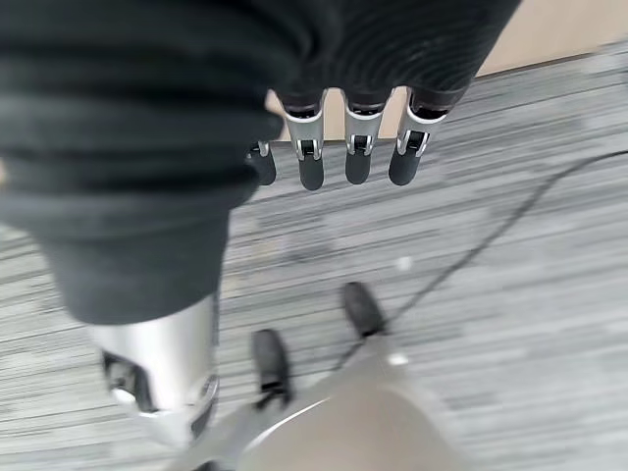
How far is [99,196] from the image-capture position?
74 millimetres

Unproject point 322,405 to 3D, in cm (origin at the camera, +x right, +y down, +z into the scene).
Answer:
(2.0, 13.3, 26.3)

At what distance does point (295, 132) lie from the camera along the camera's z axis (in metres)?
0.142

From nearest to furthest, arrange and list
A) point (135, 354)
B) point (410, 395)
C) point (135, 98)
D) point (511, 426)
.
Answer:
point (135, 98) → point (135, 354) → point (410, 395) → point (511, 426)

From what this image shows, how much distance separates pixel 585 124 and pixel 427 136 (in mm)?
704

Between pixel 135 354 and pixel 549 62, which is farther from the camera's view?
pixel 549 62

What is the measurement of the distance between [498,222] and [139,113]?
690 millimetres

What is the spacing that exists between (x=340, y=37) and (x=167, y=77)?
3.4 centimetres

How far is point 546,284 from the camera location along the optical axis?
0.582 m

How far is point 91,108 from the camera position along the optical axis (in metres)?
0.062

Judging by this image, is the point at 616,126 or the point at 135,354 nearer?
the point at 135,354

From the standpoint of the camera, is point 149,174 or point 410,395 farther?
point 410,395

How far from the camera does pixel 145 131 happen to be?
6.2 centimetres

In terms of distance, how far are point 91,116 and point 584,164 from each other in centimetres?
80.6

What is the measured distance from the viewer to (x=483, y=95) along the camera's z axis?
635mm

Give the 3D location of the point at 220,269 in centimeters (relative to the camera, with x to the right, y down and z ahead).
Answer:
(-2.9, 0.7, 11.3)

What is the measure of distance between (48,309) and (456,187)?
958 mm

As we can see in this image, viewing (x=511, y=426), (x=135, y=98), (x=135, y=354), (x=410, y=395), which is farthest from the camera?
(x=511, y=426)

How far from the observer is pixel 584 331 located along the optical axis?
564 millimetres

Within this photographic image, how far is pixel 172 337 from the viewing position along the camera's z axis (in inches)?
4.58

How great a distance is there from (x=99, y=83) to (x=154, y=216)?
1.14 inches

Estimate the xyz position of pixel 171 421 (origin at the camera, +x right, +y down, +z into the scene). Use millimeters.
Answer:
(-60, 81, 147)

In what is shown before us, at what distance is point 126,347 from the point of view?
114mm
